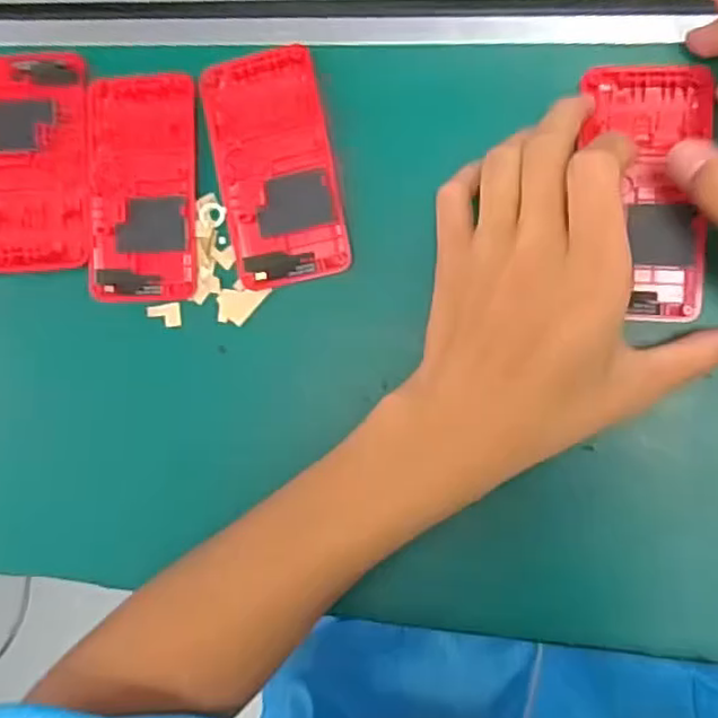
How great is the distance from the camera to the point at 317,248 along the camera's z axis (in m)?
0.380

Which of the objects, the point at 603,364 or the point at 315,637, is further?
the point at 315,637

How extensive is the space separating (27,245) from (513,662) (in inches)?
14.26

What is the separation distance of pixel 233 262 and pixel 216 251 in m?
0.012

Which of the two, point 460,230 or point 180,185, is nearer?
point 460,230

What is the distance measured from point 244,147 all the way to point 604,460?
0.811 feet

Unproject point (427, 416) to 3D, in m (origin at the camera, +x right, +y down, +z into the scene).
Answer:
(0.031, 0.024, 0.313)

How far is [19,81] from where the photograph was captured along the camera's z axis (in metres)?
0.417

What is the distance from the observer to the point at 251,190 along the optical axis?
1.267 ft

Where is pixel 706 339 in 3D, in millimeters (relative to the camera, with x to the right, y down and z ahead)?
(159, -10, 316)

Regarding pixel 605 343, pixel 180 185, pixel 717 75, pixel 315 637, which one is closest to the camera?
pixel 605 343

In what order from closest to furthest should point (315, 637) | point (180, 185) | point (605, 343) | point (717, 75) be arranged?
point (605, 343), point (717, 75), point (180, 185), point (315, 637)

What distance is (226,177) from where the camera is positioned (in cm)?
38.9

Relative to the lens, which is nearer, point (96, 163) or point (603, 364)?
point (603, 364)

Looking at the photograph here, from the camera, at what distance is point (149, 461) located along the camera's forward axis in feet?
1.992

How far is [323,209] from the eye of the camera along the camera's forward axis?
37.8 cm

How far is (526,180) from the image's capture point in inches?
12.06

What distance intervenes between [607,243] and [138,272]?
0.249 metres

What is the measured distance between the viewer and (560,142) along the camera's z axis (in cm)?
30.4

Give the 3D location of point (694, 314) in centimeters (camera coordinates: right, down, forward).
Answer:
(16.2, -2.2, 33.3)

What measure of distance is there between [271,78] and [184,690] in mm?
296

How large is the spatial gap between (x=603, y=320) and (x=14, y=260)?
12.28 inches

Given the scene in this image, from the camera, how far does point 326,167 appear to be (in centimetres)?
37.6
